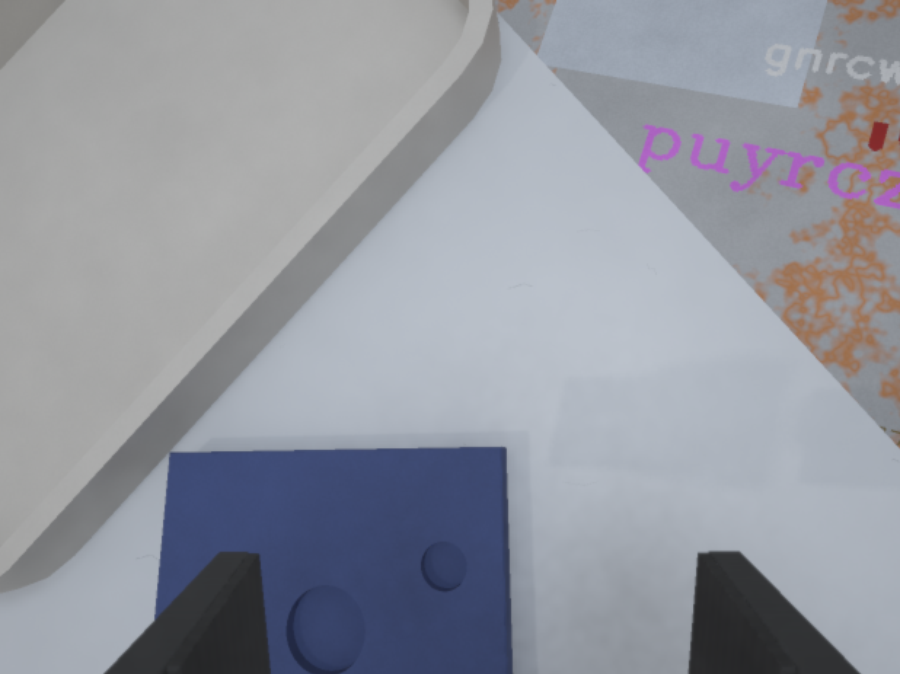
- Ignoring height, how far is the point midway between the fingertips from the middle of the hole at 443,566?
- 0.9 inches
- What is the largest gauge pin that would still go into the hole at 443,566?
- 0.5 inches
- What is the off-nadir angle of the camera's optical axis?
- 18 deg
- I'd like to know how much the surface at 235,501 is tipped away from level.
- 0 deg
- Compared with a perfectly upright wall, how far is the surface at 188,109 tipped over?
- 90 deg
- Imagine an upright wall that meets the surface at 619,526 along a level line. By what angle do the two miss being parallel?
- 90 deg
